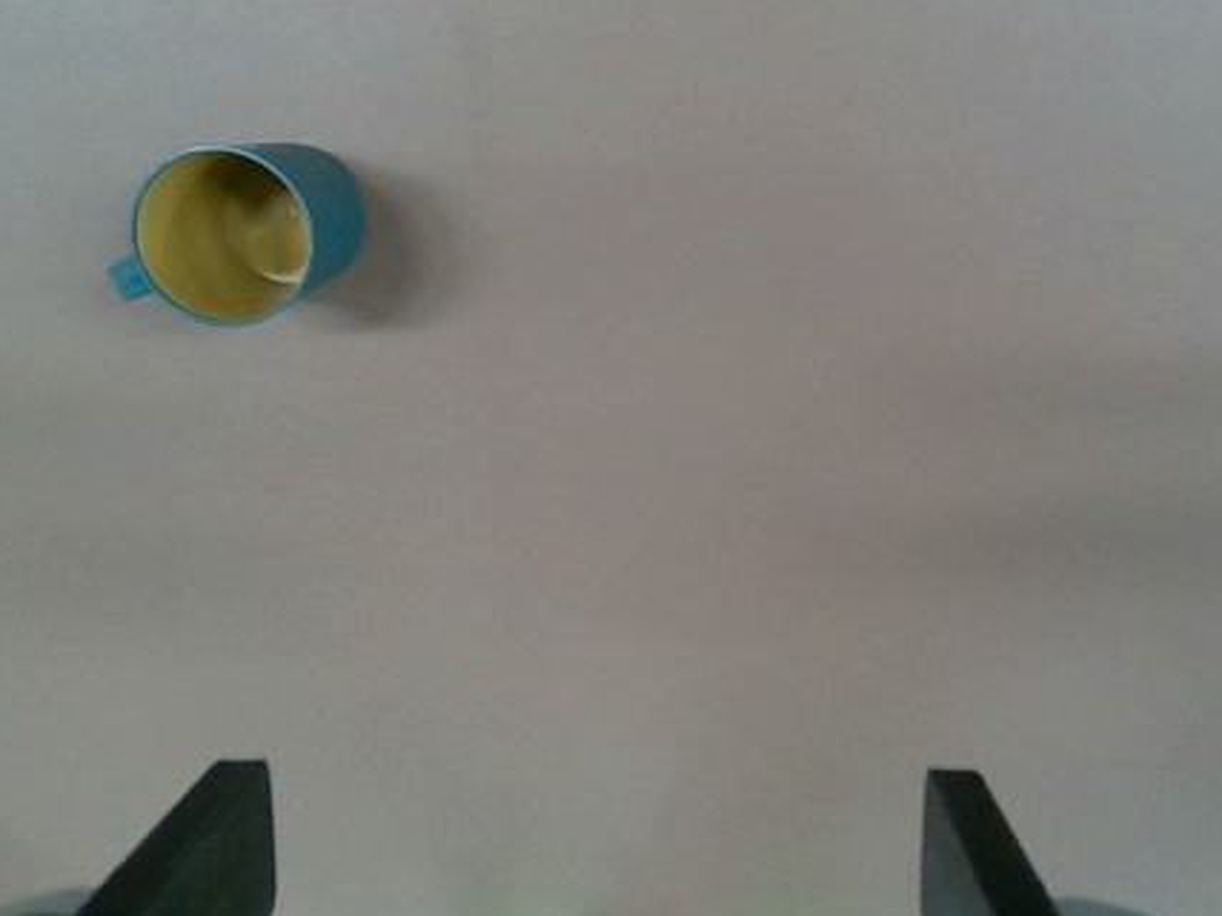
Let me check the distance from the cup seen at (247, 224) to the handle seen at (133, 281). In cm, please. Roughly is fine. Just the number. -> 8
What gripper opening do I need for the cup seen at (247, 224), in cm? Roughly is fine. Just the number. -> 11
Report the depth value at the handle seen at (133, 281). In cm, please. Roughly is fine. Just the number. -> 52
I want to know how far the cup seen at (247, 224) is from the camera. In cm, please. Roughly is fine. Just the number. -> 58
